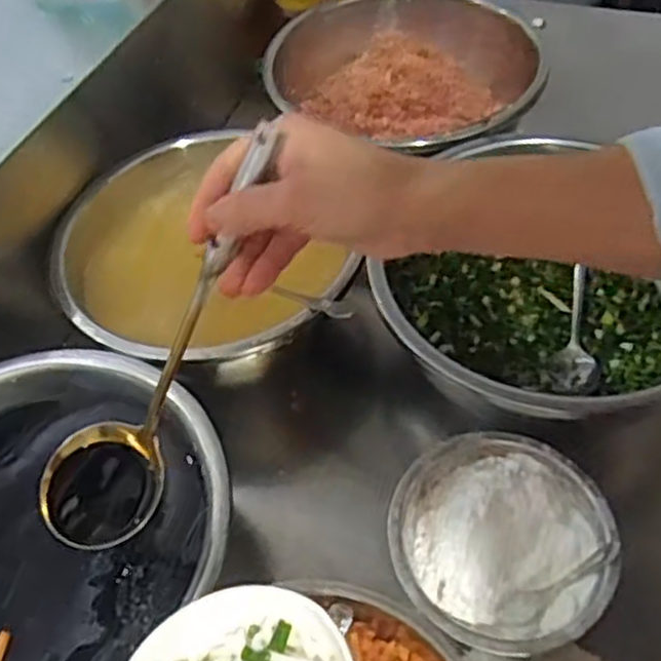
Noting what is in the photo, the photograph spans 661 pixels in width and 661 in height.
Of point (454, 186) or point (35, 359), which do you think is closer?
point (454, 186)

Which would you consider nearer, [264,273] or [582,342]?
[264,273]

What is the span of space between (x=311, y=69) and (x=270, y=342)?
0.446 m

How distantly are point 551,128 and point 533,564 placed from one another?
755 millimetres

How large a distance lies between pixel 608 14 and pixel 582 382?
0.602 meters

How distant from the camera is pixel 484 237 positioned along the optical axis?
1.189ft

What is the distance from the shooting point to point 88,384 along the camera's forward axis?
0.573 metres

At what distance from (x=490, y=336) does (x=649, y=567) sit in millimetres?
373

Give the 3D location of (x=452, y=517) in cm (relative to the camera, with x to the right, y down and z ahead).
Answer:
(8.5, 12.9, 54.3)

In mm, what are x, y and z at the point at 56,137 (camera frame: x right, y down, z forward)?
(-304, -215, 813)

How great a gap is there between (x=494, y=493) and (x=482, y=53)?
0.573m

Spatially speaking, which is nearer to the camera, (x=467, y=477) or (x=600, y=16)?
(x=467, y=477)

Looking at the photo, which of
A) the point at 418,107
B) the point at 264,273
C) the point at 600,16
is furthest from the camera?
the point at 600,16

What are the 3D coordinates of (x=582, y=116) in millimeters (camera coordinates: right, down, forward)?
(372, -316, 1082)

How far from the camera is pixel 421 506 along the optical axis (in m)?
0.567

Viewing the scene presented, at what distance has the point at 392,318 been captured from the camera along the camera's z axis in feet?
1.826

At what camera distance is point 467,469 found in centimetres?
57.8

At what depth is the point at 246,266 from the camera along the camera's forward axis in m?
0.386

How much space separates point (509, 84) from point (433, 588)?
597 millimetres

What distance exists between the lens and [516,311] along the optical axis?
0.675 m

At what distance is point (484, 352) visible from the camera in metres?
0.667

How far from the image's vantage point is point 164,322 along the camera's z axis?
0.658m

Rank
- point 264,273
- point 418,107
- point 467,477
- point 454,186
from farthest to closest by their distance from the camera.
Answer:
1. point 418,107
2. point 467,477
3. point 264,273
4. point 454,186
